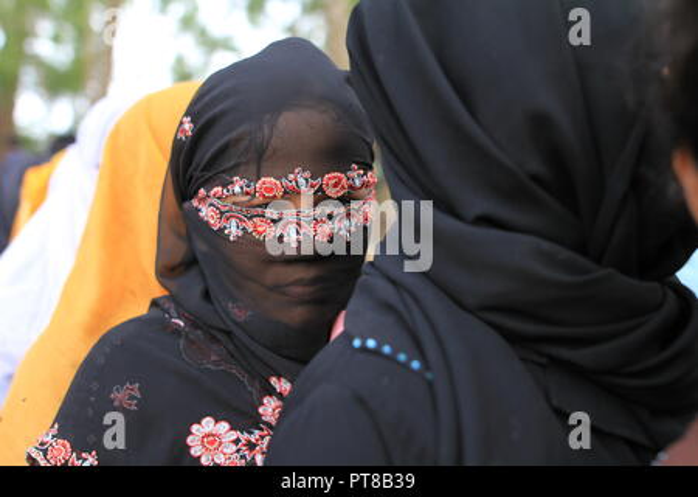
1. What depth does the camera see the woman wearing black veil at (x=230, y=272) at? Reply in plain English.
That's 39.2 in.
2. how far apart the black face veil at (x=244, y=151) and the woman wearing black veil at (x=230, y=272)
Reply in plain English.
The distance is about 4.1 in.
